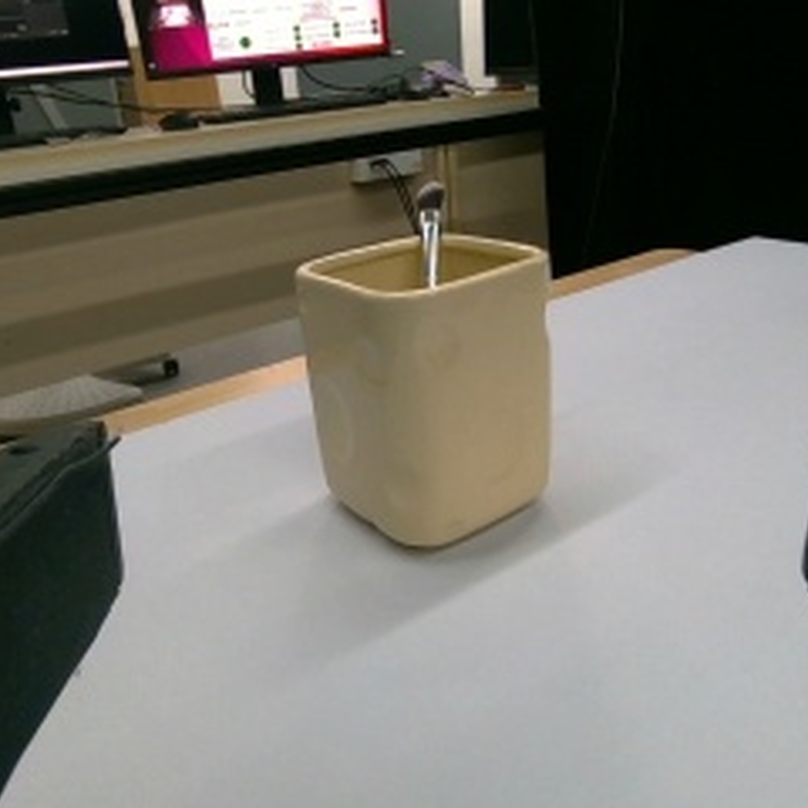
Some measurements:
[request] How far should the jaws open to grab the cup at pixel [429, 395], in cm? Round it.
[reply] That'd be about 10 centimeters.
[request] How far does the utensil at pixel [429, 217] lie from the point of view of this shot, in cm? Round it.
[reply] Roughly 33 centimeters.
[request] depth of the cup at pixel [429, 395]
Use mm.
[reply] 264 millimeters, roughly.
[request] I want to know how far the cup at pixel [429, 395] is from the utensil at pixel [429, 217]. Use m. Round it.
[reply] Just about 0.10 meters.
